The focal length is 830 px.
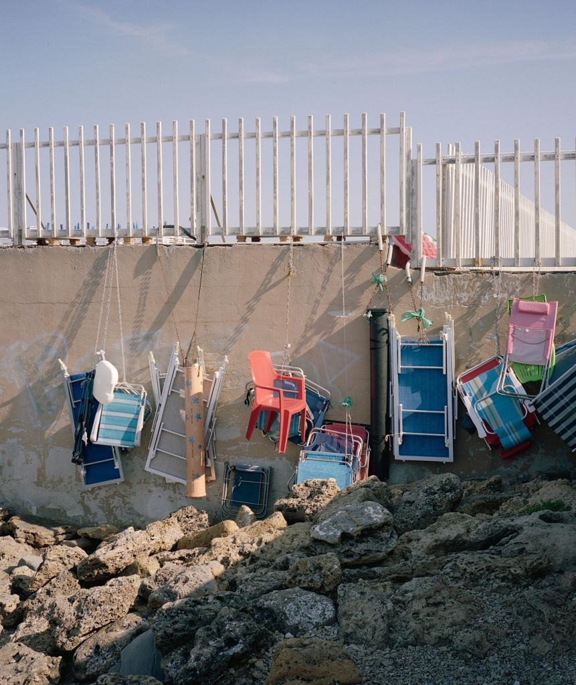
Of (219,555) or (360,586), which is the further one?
(219,555)

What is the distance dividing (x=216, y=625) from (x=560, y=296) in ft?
16.7

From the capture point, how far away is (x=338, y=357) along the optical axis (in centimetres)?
926

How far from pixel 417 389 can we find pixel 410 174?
7.68 ft

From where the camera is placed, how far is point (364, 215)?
9.16m

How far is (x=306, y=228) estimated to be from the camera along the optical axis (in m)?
9.40

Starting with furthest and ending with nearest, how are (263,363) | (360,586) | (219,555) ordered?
(263,363) → (219,555) → (360,586)

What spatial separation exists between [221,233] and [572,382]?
14.0 ft

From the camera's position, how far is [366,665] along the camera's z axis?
518 centimetres

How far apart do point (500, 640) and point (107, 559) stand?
12.9ft

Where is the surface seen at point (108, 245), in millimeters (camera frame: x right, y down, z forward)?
(-2151, -1160, 9984)

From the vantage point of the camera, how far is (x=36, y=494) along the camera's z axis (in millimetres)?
10273

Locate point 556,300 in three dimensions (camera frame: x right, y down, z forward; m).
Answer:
(2.78, -0.43, 8.63)

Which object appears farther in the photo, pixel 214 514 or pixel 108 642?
pixel 214 514

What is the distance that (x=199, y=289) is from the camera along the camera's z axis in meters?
9.62

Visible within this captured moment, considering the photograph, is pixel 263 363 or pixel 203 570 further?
pixel 263 363

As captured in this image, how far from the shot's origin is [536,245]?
8.67m

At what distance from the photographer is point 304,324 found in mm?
9367

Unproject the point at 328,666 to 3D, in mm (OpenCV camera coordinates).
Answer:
(241, 1946, 4996)

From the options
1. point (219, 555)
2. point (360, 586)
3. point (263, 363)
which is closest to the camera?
point (360, 586)

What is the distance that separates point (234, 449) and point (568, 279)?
13.4 feet

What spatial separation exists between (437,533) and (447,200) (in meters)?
3.80

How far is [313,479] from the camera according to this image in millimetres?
8344
